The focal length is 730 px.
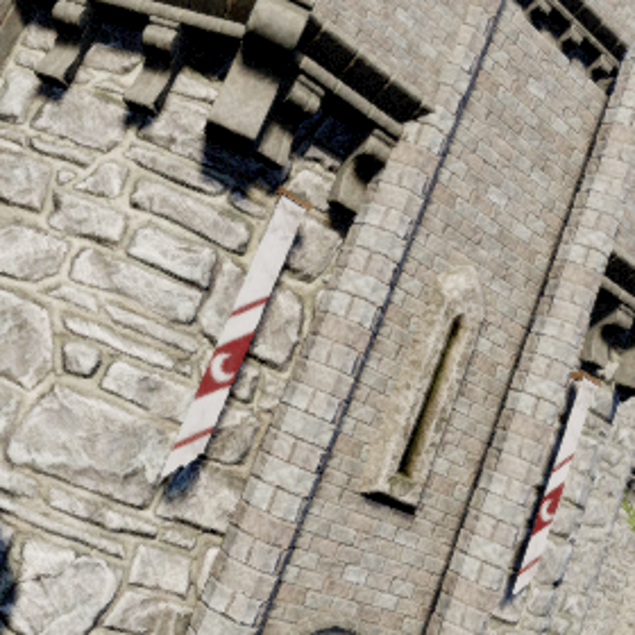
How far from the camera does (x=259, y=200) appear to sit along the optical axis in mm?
7062

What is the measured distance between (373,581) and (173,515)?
8.42 ft

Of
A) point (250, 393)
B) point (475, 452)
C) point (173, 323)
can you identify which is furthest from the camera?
point (475, 452)

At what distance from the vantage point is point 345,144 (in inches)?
297

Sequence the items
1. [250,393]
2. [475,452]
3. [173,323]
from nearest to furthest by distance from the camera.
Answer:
[173,323] < [250,393] < [475,452]

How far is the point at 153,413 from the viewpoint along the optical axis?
6681mm

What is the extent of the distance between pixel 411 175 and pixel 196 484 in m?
3.70

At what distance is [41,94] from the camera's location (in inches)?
283

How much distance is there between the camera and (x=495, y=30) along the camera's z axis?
848cm

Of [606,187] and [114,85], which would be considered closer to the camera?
[114,85]

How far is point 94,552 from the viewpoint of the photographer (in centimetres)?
651

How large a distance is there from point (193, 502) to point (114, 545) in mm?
809

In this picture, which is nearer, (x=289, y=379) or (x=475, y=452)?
(x=289, y=379)

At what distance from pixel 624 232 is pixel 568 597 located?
30.3 ft

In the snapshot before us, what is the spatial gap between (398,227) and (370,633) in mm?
4398

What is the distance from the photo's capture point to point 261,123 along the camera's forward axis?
21.4 feet

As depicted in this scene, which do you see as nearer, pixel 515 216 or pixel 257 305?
pixel 257 305

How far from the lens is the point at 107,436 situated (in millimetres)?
6498

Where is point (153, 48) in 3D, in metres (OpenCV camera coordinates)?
(-1.59, -2.60, 6.73)

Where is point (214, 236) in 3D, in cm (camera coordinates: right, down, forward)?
(-99, -79, 684)

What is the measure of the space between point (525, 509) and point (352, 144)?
4.61 m

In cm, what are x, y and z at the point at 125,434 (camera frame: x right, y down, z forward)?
(-174, 103, 656)

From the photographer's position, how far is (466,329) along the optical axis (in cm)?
846
